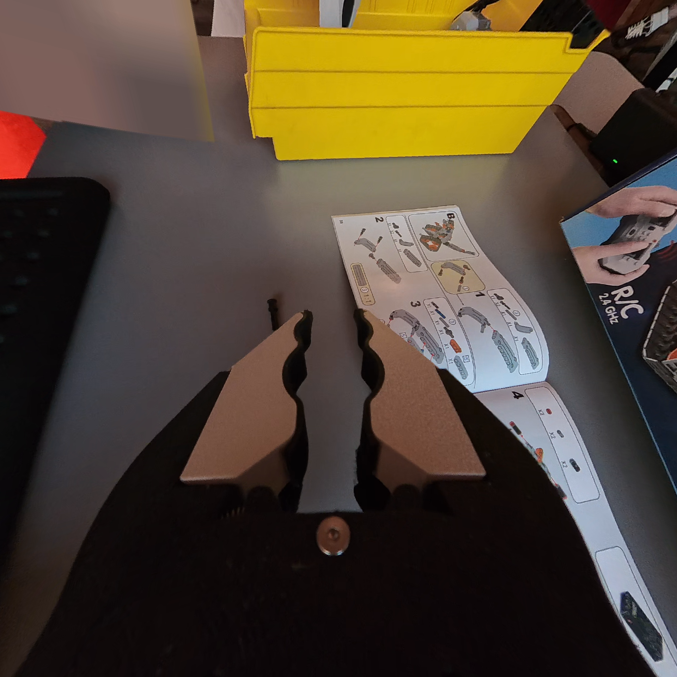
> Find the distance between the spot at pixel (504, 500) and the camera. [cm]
5.9 centimeters
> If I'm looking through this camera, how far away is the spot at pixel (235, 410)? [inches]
3.2 inches
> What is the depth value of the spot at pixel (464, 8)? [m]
0.344 meters
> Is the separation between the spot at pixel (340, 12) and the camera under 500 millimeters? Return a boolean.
true
